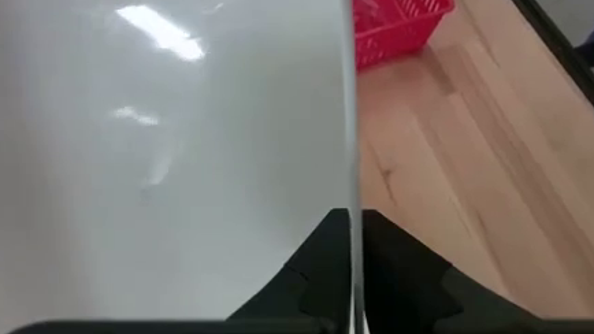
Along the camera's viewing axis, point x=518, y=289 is 296 millimetres out.
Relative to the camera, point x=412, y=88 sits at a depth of 370 millimetres.
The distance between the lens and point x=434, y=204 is 326 millimetres.
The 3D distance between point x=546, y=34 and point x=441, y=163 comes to 168 millimetres.
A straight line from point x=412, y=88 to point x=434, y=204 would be 104 millimetres long.
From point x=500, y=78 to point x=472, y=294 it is 351 millimetres.
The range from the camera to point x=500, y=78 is 368 millimetres.
